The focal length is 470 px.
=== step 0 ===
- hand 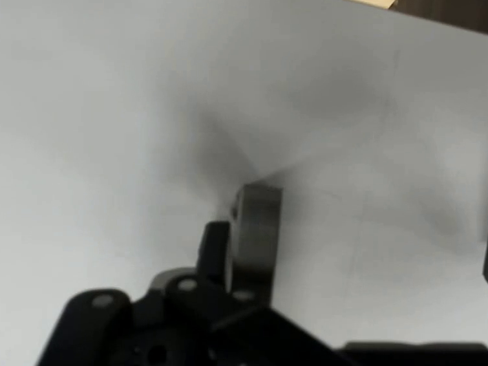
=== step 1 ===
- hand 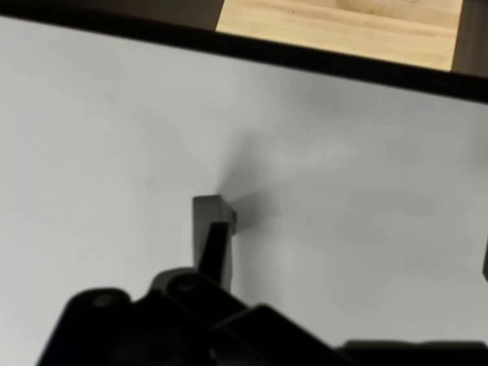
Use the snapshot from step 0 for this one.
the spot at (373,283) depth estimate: 7 inches.
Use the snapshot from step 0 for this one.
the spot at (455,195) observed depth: 7 inches.
